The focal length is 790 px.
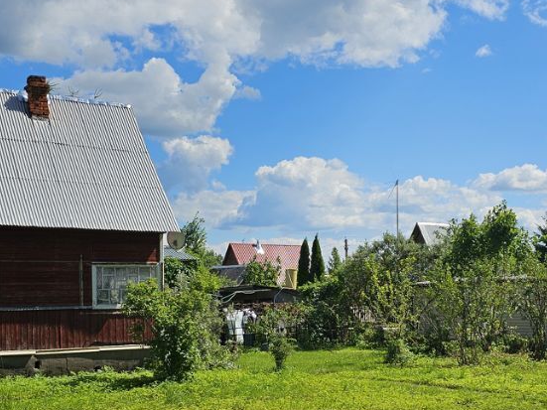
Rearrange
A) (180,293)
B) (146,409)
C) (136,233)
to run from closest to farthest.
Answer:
(146,409)
(180,293)
(136,233)

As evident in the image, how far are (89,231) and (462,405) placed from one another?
1172 centimetres

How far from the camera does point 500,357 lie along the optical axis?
20364 millimetres

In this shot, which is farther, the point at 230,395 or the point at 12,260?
the point at 12,260

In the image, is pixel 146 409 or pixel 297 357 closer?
pixel 146 409

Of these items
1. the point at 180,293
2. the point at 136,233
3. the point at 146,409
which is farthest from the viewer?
the point at 136,233

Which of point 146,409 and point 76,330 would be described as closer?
point 146,409

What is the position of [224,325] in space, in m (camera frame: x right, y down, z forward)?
(-1.38, 3.50, 23.55)

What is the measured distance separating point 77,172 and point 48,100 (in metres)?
3.01

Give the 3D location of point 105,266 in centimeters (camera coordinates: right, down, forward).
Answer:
(-429, 158, 2107)

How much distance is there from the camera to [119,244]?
2140 cm

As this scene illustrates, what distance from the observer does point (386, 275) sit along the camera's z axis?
28.6 m

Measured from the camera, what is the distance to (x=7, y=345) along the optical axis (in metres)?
19.5

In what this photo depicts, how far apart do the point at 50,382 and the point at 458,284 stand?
10649mm

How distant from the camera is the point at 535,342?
22422 millimetres

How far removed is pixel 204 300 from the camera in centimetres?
1825

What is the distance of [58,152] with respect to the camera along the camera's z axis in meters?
22.6

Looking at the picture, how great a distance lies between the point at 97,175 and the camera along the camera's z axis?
22.4 meters

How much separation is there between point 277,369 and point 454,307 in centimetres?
525

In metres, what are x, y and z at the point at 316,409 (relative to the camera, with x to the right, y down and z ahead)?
(0.69, 3.22, 12.59)

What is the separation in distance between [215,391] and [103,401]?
2.06m

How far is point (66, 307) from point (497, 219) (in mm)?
17961

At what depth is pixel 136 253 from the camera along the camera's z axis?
852 inches
